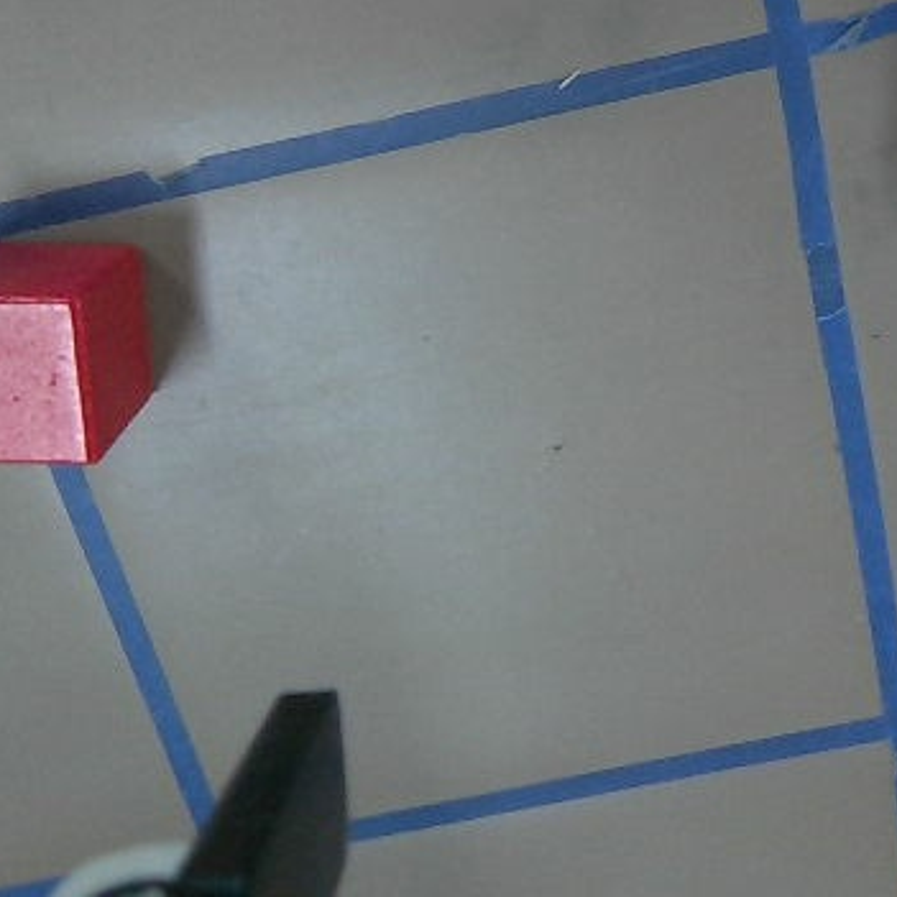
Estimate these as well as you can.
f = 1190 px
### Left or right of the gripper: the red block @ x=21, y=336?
For the red block @ x=21, y=336, it's left.

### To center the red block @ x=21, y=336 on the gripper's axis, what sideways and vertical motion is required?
Move 166 millimeters left and 27 millimeters up.

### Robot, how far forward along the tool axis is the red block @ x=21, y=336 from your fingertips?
Roughly 154 millimeters ahead of the tips.

